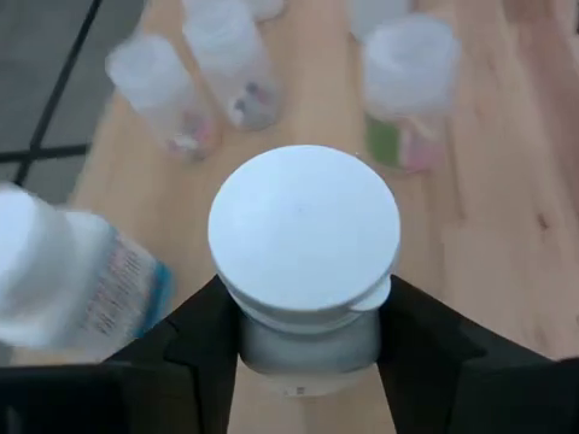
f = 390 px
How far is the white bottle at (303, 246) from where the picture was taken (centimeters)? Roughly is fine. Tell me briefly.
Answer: Looking through the camera, the white bottle at (303, 246) is about 7 centimeters away.
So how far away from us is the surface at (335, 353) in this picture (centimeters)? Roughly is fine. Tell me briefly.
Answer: The camera is separated from the surface at (335, 353) by 9 centimeters.
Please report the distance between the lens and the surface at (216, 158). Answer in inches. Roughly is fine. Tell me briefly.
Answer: Relative to the camera, the surface at (216, 158) sits at a depth of 8 inches.
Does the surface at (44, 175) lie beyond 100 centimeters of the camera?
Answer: yes
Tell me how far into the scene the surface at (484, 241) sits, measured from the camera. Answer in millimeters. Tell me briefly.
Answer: The camera is separated from the surface at (484, 241) by 309 millimeters.
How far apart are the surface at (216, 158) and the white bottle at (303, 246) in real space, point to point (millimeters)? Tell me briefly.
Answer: Straight-line distance, the surface at (216, 158) to the white bottle at (303, 246): 150 millimeters.
